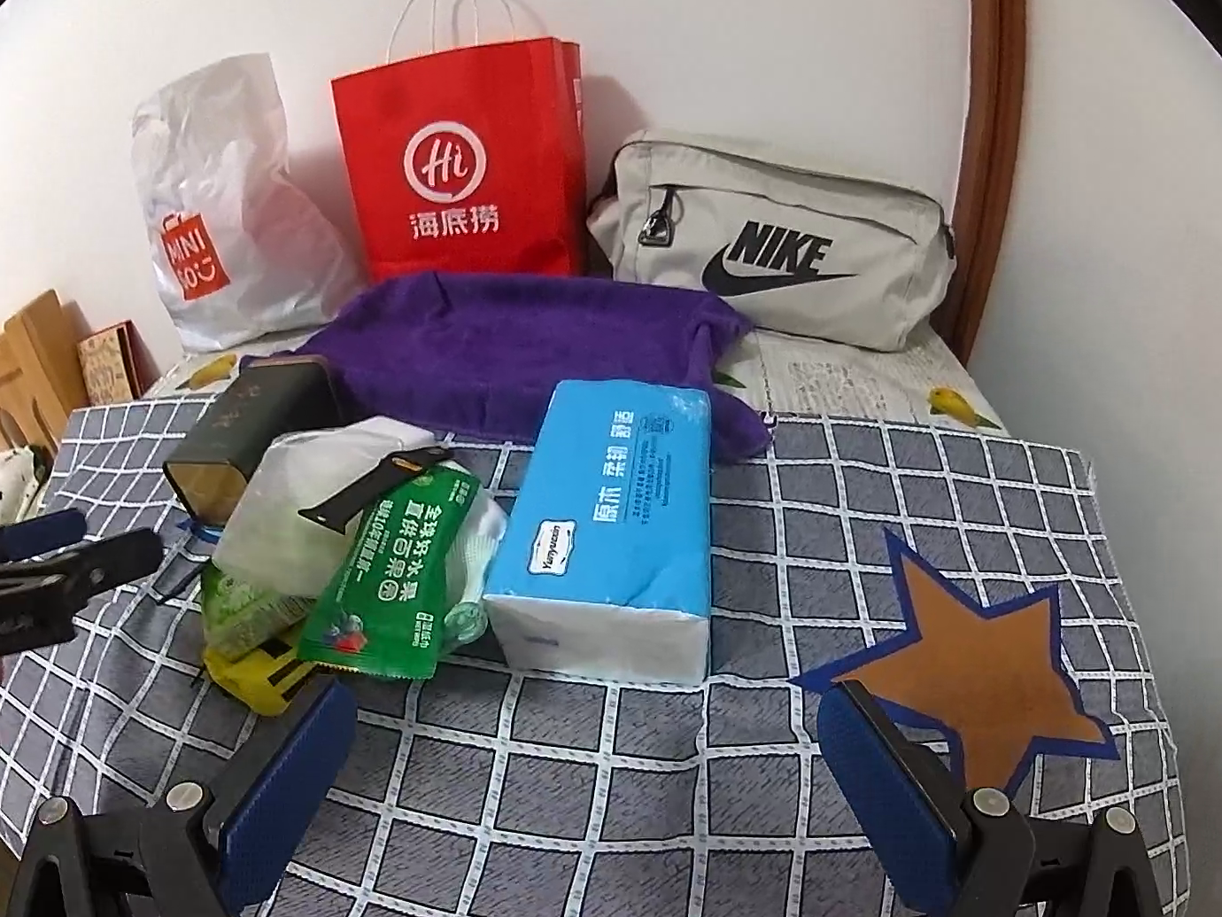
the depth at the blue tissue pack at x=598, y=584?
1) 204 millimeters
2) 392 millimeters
1
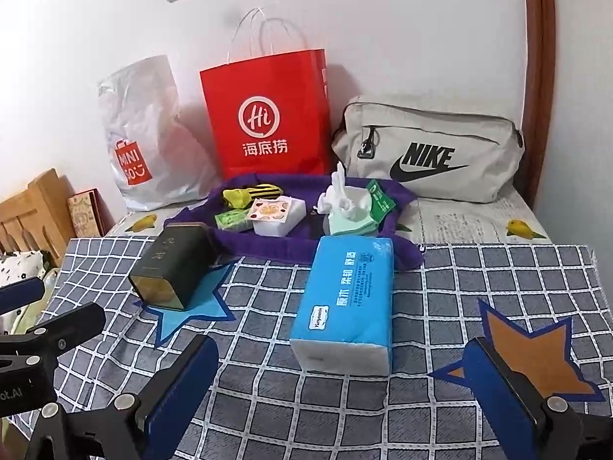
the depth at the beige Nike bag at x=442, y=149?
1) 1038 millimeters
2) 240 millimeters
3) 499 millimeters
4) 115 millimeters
3
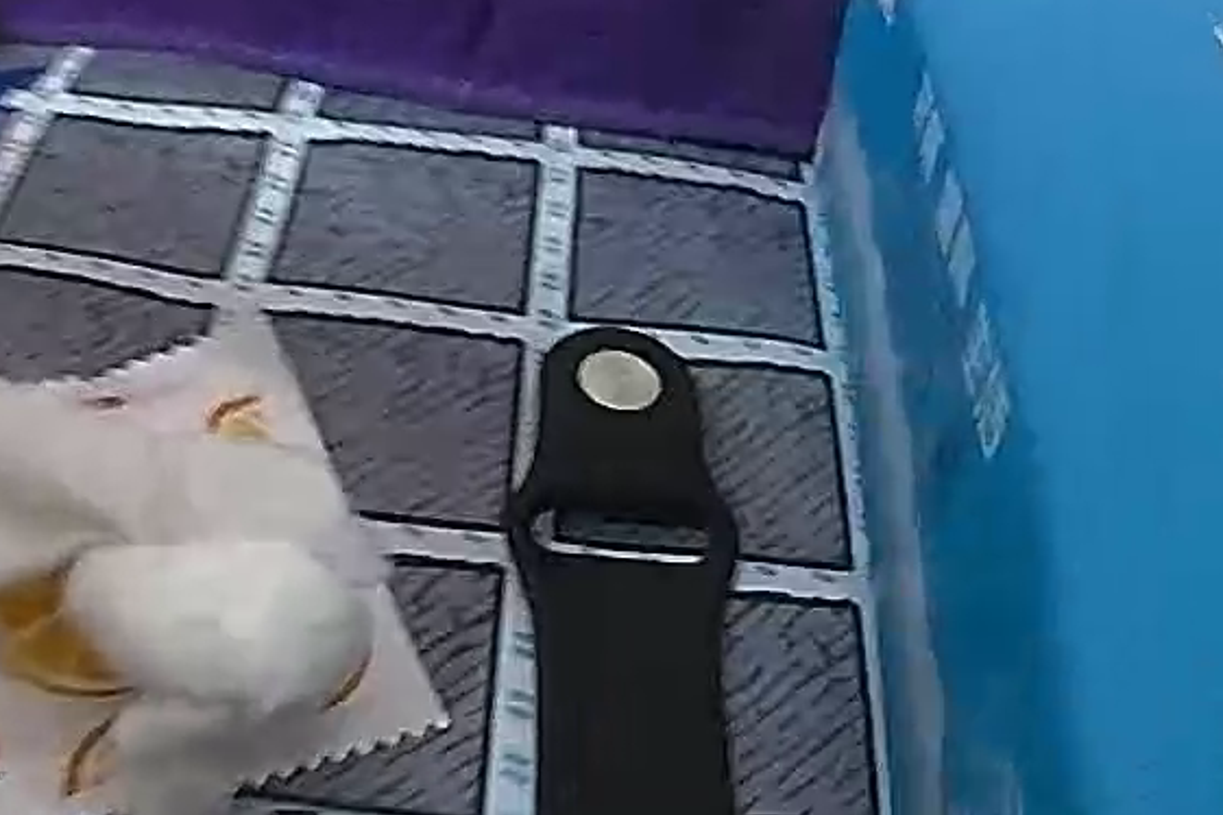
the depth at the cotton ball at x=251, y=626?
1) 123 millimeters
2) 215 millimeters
1
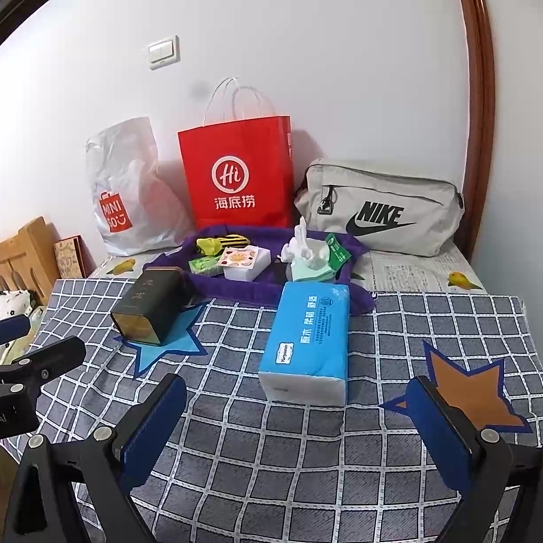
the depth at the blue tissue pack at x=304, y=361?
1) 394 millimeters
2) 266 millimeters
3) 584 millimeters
2
